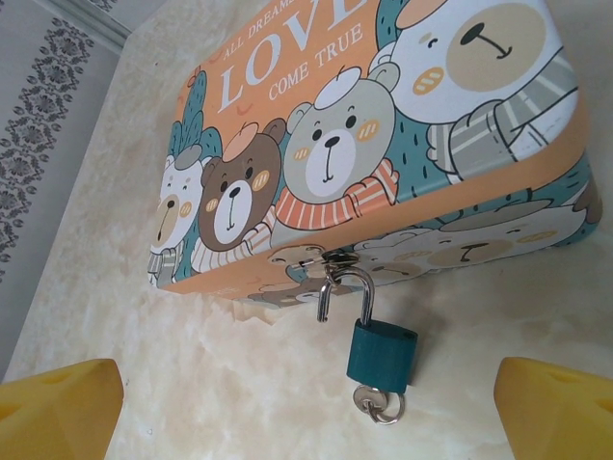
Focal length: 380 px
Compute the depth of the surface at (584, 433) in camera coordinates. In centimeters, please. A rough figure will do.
That's 7cm.

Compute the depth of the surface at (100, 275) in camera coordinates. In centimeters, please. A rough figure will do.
That's 42cm.

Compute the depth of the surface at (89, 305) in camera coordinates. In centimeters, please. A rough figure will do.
That's 41cm.

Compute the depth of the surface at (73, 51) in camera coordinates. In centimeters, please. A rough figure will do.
That's 69cm.

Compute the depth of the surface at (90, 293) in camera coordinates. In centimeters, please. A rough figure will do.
That's 42cm.

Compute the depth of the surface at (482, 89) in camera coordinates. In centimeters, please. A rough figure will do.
That's 9cm.

